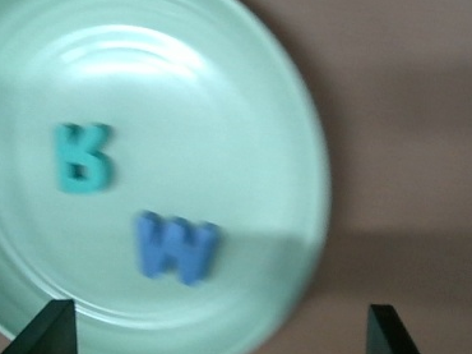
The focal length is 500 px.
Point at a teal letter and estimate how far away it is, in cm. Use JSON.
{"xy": [84, 168], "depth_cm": 24.2}
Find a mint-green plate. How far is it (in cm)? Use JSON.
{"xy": [120, 40], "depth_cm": 22.7}
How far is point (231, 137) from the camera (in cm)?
22.5
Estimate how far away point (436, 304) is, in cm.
22.6
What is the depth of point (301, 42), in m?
0.22
